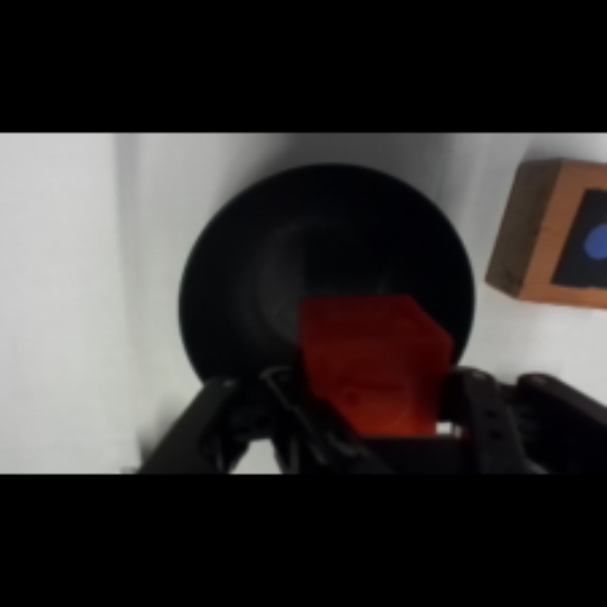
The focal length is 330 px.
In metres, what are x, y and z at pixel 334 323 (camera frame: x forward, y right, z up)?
(0.131, 0.012, -0.006)

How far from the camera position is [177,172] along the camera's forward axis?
223mm

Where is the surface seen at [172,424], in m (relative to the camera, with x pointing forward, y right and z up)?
(0.286, -0.116, -0.102)

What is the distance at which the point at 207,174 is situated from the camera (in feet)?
0.735

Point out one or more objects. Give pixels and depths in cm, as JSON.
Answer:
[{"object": "round matte black bowl", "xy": [237, 285], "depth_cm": 23.3}, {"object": "small bright red-orange cube", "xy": [369, 367], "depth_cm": 11.8}]

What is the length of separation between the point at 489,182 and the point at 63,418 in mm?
387

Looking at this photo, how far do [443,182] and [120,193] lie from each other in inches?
8.82

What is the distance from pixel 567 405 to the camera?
10.2 centimetres

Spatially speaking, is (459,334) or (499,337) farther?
(499,337)

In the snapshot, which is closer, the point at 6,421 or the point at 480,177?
the point at 480,177

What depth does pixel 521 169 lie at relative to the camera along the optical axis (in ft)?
0.734

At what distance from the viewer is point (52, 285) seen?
0.806 ft

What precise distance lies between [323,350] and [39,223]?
23.9 centimetres

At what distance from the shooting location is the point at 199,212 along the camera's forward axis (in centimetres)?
23.2

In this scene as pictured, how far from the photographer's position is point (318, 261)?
239mm

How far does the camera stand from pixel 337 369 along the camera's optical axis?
117 millimetres

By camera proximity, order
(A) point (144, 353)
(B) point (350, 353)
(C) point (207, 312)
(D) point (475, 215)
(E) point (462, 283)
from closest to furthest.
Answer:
1. (B) point (350, 353)
2. (E) point (462, 283)
3. (C) point (207, 312)
4. (D) point (475, 215)
5. (A) point (144, 353)

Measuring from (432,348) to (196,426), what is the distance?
83mm
